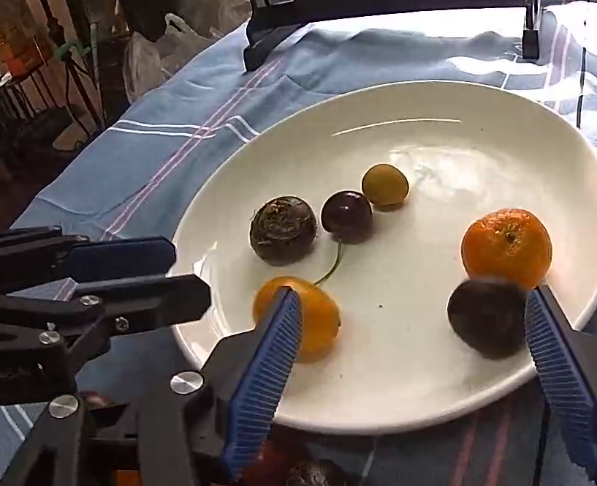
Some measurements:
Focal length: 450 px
- Tell me the depth offset from pixel x=443, y=321 to pixel x=267, y=257. Give it in m. Number only.
= 0.067
- Identify whichever of pixel x=337, y=293 and pixel x=533, y=224 lies farther from the camera.
= pixel x=337, y=293
- How far is pixel x=321, y=189 to pixel x=267, y=257, in m? Number only.
= 0.067
- How long would a straight line from pixel x=533, y=224 to pixel x=257, y=63 be, in m? Number only.
= 0.453
